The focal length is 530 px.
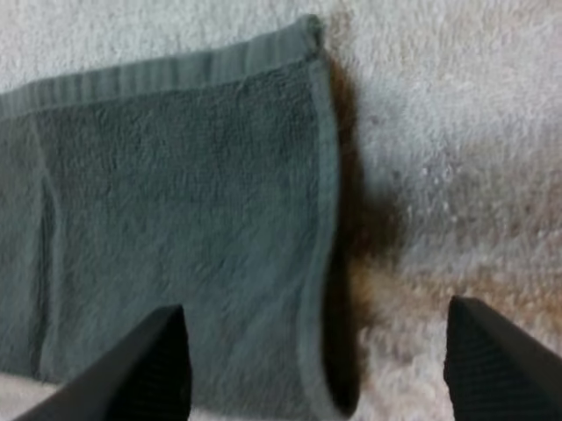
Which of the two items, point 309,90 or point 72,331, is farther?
point 72,331

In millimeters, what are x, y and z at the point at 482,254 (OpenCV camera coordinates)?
(60, 11, 165)

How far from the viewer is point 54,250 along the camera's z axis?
26.4 centimetres

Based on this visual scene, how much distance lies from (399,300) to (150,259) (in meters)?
0.111

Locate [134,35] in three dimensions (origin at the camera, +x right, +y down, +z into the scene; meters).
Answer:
(-0.065, -0.078, 0.230)

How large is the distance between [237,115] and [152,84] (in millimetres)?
46

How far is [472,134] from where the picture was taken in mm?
164

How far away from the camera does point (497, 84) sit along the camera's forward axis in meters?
0.160

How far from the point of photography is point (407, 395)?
180 millimetres

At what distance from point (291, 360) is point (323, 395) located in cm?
1.7

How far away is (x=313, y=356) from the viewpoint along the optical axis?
0.632 feet

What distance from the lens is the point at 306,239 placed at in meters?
0.194

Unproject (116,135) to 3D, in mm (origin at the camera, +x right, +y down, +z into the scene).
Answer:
(-76, -37, 238)

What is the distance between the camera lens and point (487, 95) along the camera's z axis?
6.37 inches

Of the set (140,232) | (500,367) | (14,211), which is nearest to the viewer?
(500,367)

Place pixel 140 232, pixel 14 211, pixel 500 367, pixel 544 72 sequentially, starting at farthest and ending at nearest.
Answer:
pixel 14 211, pixel 140 232, pixel 544 72, pixel 500 367

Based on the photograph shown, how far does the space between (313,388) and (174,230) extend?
8.6 cm

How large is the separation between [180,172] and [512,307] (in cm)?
13.5

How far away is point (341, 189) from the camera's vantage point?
186mm

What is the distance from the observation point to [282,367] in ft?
0.658

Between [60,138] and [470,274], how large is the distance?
19.5 cm

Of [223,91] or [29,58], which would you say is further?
[29,58]

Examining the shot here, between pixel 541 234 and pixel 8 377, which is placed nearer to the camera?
pixel 541 234
